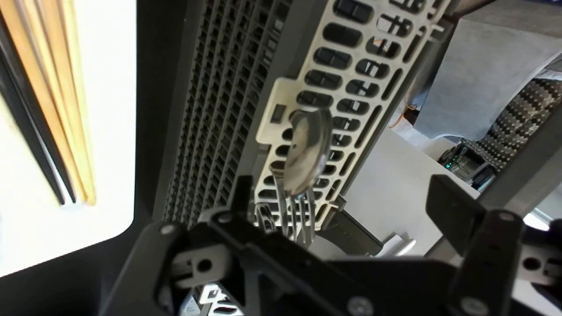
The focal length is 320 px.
camera range to the dark utensil basket at 215,123 - 22.5 centimeters
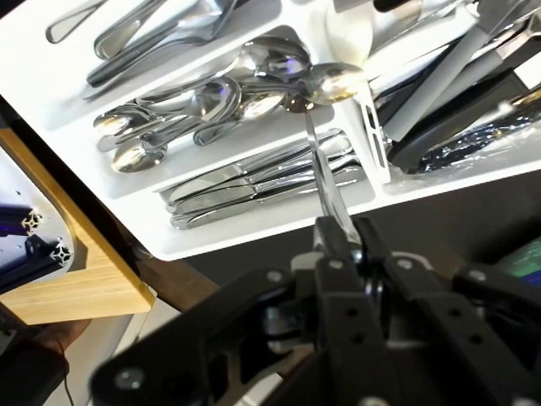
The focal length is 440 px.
camera range to the spoons at 218,98 - 37.9 centimeters
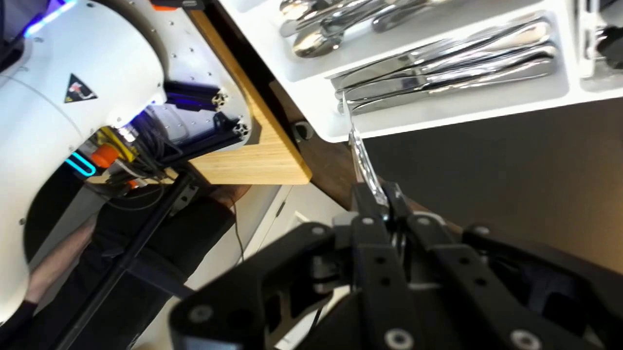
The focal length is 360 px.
camera range to the surface at 71,65 - 42.0 centimeters
